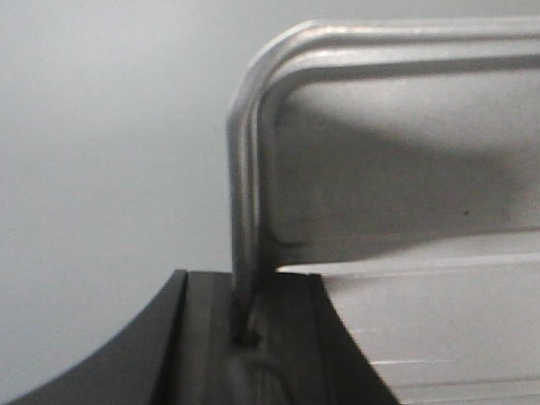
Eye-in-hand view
Question: depth from camera for pixel [253, 376]
Report lengths in inches.
Answer: 3.3

Question: Could you tell me how far apart pixel [427, 108] and pixel [448, 186] really are, in inches?
Answer: 1.0

Question: Next, the distance between pixel [442, 276] and pixel [369, 205]. Report lengths in inches.
Answer: 1.4

Question: Report the depth value at pixel [427, 108]. Report lengths in inches.
Answer: 7.4

Question: For this image, determine the depth of pixel [448, 186]. Report lengths in inches.
Answer: 7.3

Question: Which is the more faraway one, pixel [505, 42] or pixel [348, 127]?
Answer: pixel [348, 127]

Question: How far away from the viewer does pixel [442, 276] sit, in inches?
Answer: 7.7

